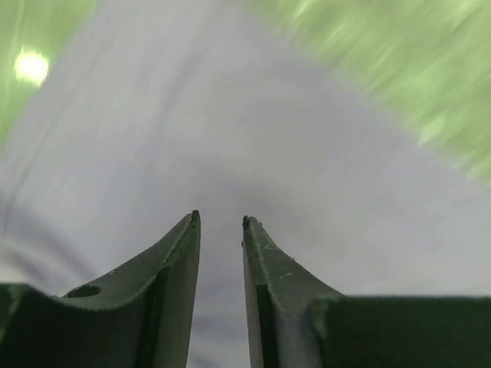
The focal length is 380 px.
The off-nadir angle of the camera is 18°.
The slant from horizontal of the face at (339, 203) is 0°.
